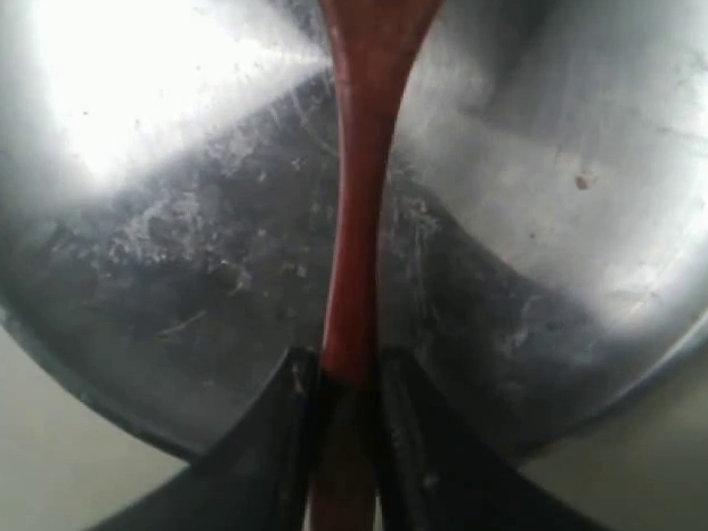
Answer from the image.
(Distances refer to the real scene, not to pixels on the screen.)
Input: Measure point (327, 425) to point (157, 207), straight line.
Output: 76 millimeters
Input: Measure point (601, 258) to point (233, 21), straight line.
Output: 104 millimeters
Input: Measure point (682, 383) to point (229, 33), straight line.
Output: 137 millimeters
Input: Guess how far point (327, 425) is from the lens.
Output: 102 millimeters
Input: Report the depth value at point (157, 207).
Output: 144 millimeters
